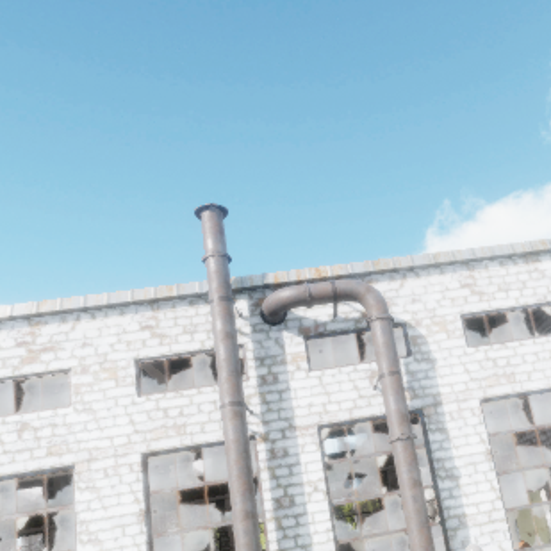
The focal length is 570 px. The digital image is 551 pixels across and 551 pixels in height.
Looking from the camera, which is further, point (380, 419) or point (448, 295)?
point (448, 295)

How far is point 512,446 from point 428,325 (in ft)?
35.0

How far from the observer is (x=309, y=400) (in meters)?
15.1

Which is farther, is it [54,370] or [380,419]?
[54,370]

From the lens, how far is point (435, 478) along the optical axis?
13965 millimetres

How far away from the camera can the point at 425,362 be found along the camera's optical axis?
1523cm

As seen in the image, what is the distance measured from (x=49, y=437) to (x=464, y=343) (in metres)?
11.2

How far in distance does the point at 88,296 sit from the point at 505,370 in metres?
11.6

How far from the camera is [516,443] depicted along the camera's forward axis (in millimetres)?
21928

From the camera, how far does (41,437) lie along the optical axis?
15438 mm

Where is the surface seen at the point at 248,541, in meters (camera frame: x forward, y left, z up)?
(12.61, 0.61, -6.10)

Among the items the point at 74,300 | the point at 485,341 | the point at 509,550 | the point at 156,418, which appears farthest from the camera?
the point at 485,341

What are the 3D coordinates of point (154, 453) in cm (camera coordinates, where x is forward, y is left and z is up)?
(1510, 304, -470)

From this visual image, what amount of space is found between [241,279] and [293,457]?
5162 mm

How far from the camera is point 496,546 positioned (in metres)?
13.0

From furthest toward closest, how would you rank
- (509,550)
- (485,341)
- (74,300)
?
1. (485,341)
2. (74,300)
3. (509,550)

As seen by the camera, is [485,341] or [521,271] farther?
[485,341]

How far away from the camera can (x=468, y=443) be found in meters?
14.2

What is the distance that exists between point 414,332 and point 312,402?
3468 mm

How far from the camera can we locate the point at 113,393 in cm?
1576

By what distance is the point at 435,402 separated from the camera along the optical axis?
1473cm

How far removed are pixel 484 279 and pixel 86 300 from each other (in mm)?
11044

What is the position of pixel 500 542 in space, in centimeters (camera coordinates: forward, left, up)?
(1298, -569, -686)
